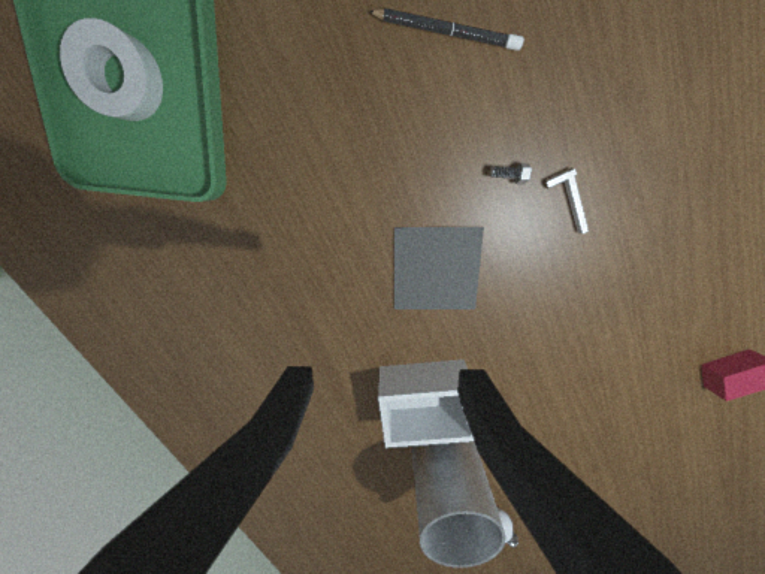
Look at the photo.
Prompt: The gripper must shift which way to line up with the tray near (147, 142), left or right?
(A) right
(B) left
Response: B

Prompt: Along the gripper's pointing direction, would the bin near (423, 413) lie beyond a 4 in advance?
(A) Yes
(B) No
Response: A

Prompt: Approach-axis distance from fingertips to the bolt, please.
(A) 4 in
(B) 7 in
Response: B

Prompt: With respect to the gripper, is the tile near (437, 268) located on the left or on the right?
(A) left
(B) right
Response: B

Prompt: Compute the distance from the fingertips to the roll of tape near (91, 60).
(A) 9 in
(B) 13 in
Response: B

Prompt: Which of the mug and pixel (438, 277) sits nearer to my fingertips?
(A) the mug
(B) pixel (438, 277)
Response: B

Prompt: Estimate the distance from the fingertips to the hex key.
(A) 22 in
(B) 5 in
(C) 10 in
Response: C

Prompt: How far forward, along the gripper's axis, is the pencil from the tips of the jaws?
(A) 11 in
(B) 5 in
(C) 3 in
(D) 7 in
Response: D

